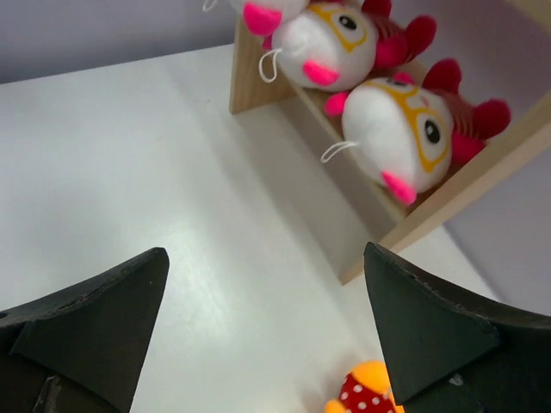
<question>What's the distance between the spot at x=344, y=377 and the spot at x=480, y=83? [centimeters] Roughly is fine. Number only.</question>
<answer>46</answer>
<question>The spot at x=344, y=377 or the spot at x=275, y=189, farther from camera?</question>
<answer>spot at x=275, y=189</answer>
<question>Can you measure the spot at x=208, y=312 to the spot at x=268, y=242? [centimeters] Roughly is fine. Number only.</question>
<answer>14</answer>
